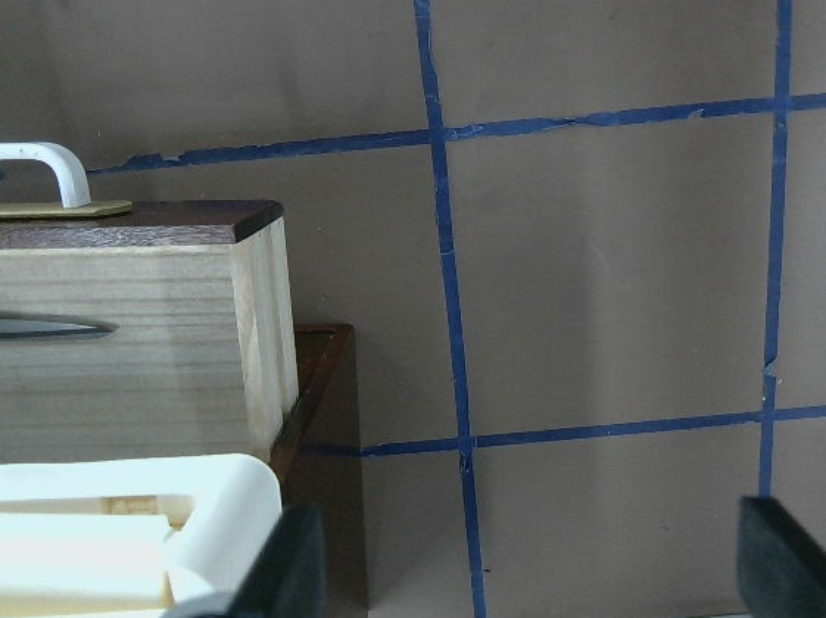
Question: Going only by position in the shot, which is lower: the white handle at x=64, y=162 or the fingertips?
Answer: The fingertips

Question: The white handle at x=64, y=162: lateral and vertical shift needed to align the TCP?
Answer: 0.204 m left; 0.094 m up

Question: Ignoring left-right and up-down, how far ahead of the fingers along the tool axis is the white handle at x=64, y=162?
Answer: About 0.166 m

